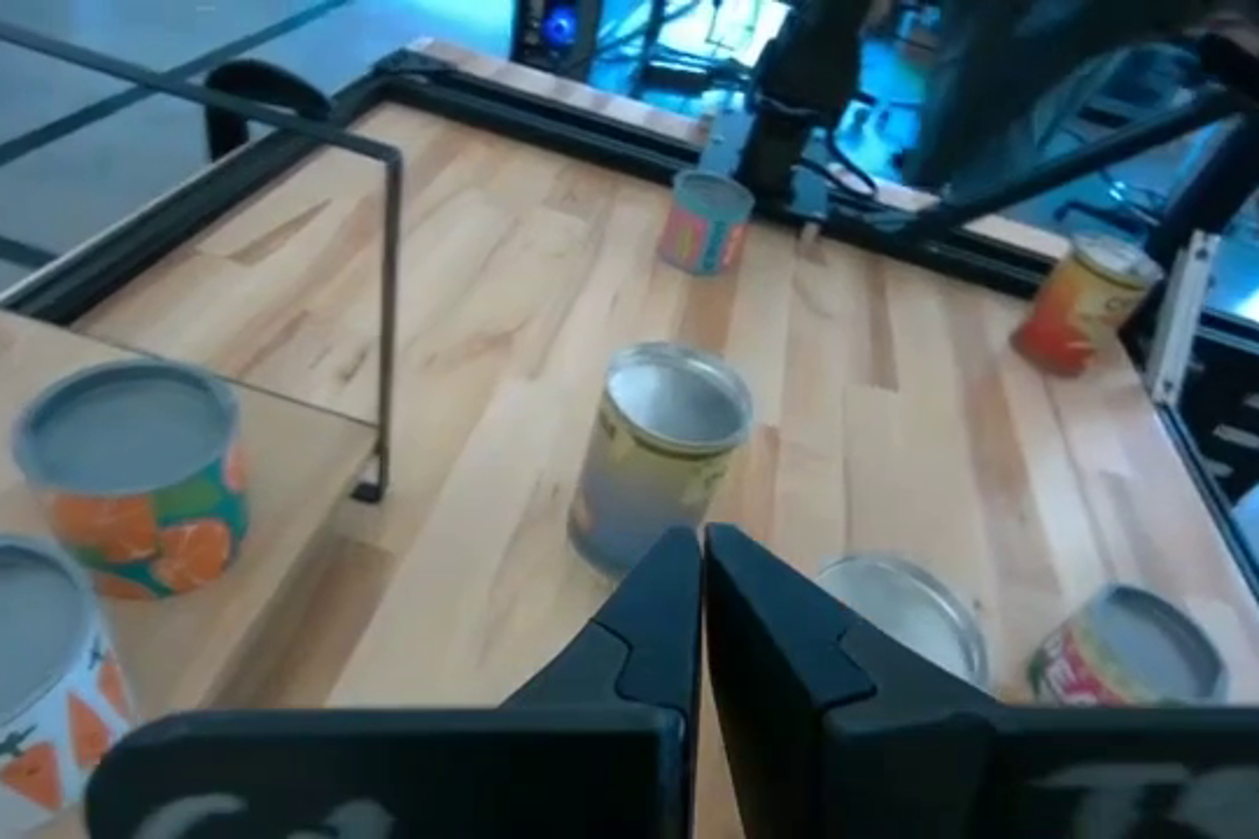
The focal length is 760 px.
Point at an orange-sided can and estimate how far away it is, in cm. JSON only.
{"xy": [1101, 278], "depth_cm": 56.8}
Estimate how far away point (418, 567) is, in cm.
35.2
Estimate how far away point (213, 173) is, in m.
0.52
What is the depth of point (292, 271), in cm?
48.8
